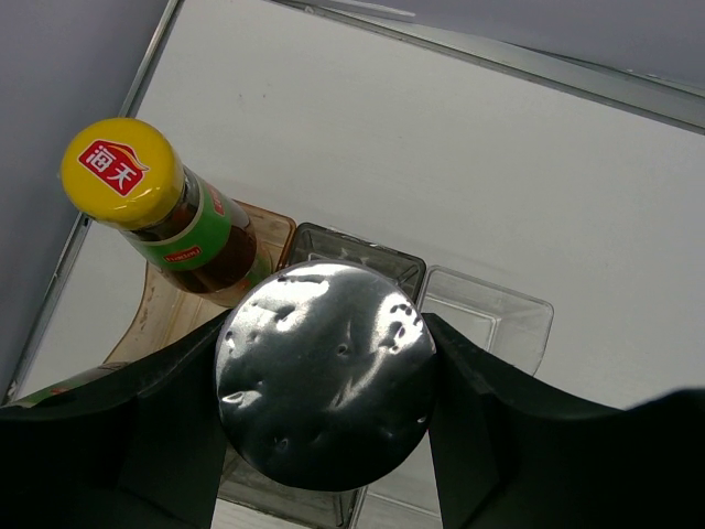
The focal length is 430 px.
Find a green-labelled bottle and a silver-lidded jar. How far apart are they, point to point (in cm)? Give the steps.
Green-labelled bottle: pixel (166, 211), depth ≈ 13.4 cm
Silver-lidded jar: pixel (321, 386), depth ≈ 10.4 cm
Offset across the image ≈ 6.9 cm
Depth offset = 13.4 - 10.4 = 3.0 cm
Total distance = √(offset across the image² + depth offset²) = √(6.9² + 3.0²) = 7.5 cm
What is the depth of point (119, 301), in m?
0.309
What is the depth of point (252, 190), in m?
0.326
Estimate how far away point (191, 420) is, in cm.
9.9
